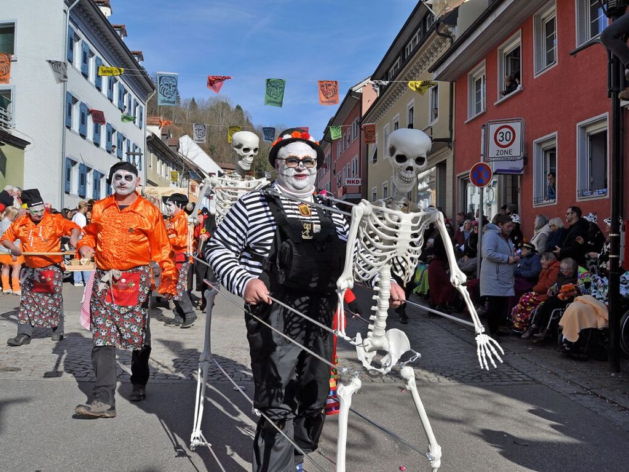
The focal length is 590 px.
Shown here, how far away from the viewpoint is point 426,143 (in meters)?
3.05

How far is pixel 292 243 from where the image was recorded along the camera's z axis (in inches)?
119

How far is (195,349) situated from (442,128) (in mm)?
15483

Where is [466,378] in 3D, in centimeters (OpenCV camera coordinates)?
(165, 154, 635)

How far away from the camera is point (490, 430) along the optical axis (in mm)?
4641

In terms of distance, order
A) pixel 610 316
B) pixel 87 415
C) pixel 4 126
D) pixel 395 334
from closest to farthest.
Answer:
pixel 395 334 → pixel 87 415 → pixel 610 316 → pixel 4 126

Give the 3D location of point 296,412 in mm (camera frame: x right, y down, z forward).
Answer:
(-102, 972, 3246)

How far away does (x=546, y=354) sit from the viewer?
7562 millimetres

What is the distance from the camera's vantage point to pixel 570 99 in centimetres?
1257

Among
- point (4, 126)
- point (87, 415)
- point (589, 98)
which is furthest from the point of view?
point (4, 126)

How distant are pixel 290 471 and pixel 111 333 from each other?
244 centimetres

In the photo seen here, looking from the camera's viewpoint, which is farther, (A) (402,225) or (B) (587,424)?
(B) (587,424)

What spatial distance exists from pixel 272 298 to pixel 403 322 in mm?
7387

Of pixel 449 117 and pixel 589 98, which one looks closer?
pixel 589 98

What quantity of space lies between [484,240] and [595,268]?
1.57 metres

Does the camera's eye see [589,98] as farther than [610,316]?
Yes

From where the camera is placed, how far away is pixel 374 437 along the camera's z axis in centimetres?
444

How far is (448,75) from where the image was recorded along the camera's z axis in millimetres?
19328

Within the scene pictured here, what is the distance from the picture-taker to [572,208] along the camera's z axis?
31.7 feet

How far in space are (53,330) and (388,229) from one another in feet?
21.5

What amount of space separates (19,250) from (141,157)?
113 feet

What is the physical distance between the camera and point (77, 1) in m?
25.4

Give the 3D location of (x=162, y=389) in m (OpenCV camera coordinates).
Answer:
(-1.47, 1.48, 5.66)
